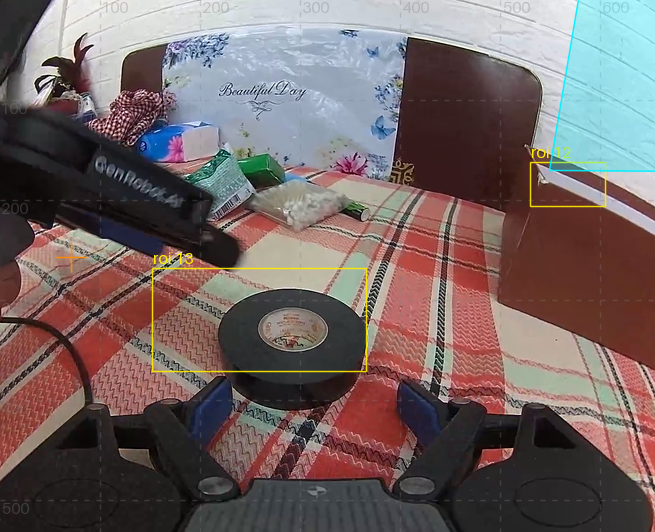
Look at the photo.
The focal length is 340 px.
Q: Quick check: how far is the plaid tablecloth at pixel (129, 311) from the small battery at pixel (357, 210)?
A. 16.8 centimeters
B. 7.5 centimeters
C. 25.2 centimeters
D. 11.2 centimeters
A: C.
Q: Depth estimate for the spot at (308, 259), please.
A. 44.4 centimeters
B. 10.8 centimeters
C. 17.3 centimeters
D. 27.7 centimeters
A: D.
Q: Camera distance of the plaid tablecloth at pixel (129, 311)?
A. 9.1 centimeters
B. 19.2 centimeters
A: B.
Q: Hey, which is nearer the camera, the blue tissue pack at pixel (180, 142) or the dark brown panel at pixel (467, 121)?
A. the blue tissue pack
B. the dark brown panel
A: B.
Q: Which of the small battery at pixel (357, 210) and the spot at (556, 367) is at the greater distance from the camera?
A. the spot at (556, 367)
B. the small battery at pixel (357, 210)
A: B.
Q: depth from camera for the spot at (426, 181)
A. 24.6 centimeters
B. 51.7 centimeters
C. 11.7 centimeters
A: B.
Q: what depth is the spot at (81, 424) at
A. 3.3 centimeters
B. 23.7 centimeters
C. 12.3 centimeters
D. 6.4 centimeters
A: D.
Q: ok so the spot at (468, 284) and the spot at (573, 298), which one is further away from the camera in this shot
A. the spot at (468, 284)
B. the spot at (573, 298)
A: A.
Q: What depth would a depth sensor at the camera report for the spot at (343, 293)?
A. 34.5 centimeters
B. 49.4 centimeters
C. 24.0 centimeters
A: C.
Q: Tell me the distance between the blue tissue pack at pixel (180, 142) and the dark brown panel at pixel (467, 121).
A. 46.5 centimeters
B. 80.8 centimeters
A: A.
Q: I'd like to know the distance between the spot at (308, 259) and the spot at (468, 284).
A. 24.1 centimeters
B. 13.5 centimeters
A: B.
